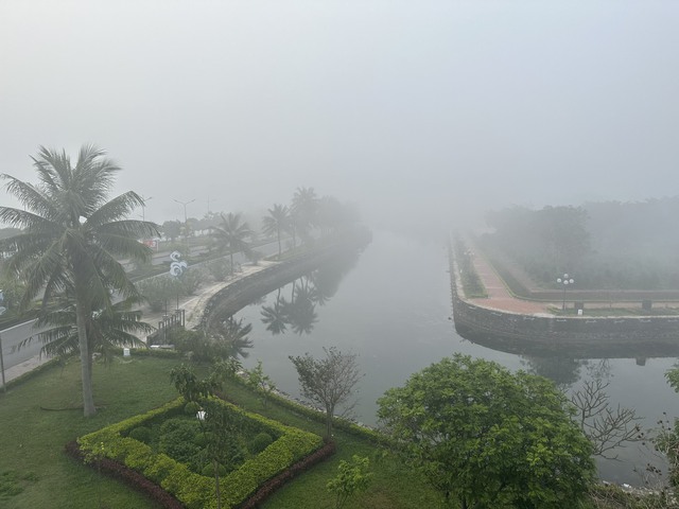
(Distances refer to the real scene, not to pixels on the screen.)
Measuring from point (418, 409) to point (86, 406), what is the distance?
13.0 metres

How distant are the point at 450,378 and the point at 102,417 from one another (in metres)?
13.0

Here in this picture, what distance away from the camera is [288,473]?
12750 mm

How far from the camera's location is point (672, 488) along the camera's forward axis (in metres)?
8.60

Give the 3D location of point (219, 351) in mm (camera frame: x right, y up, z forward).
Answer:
(-6227, -5020, 22438)

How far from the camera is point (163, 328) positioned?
2688 cm

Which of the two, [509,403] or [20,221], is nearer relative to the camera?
[509,403]

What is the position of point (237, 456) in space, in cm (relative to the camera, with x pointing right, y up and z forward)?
(-320, -631, 1355)

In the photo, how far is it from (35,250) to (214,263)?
33.5 meters

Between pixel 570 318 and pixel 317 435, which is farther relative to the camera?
pixel 570 318

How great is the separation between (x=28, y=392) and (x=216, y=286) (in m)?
25.5

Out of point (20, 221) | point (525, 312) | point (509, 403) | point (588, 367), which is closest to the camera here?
point (509, 403)

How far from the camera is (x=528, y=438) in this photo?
875 cm

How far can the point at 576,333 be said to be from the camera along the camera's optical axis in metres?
31.8

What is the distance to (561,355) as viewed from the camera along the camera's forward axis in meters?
30.2

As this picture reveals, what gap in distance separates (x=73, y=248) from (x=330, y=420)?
10.6 m

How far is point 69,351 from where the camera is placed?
17.9 meters

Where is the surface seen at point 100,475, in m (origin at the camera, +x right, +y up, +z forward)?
(-6.94, -6.42, 12.59)

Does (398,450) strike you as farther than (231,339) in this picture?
No

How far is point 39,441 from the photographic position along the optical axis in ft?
46.9

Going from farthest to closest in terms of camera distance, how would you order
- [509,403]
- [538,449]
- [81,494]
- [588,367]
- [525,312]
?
[525,312] > [588,367] > [81,494] > [509,403] > [538,449]

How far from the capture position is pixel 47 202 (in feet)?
47.5

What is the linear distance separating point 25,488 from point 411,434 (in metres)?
10.7
